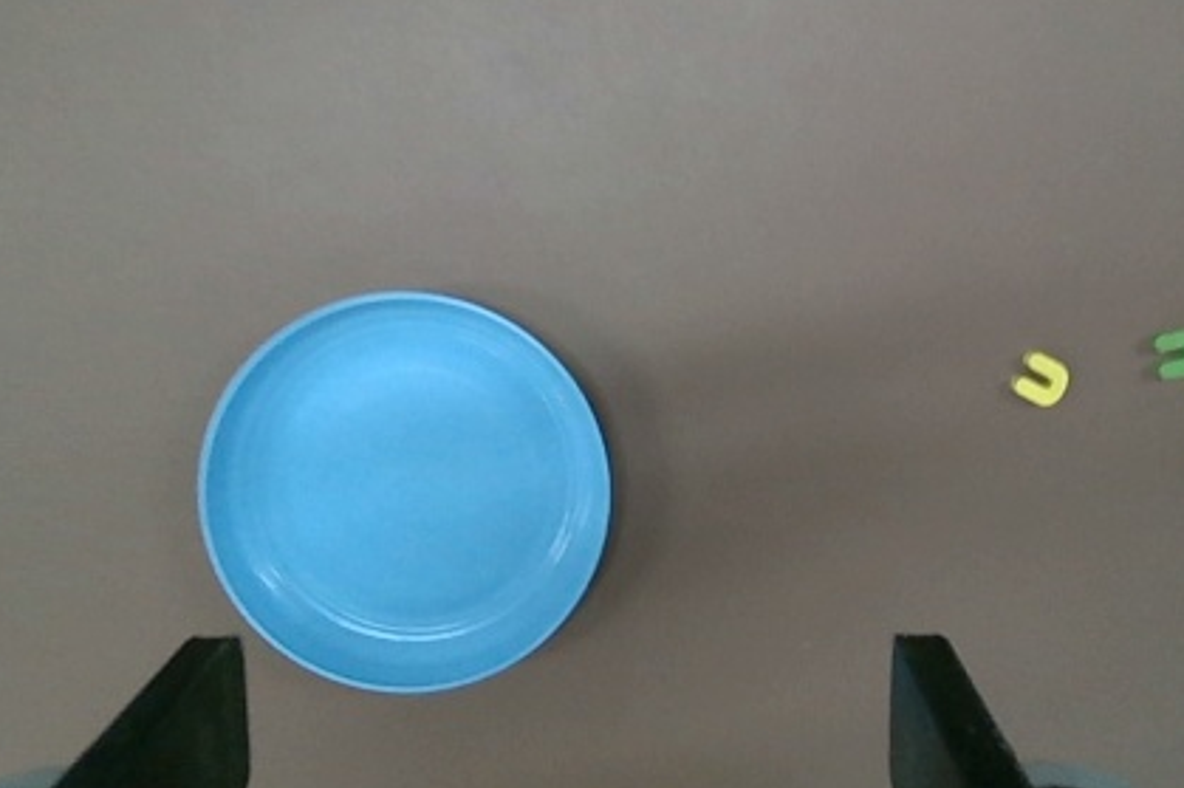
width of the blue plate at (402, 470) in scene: 19.7 cm
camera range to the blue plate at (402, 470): 54.5 cm
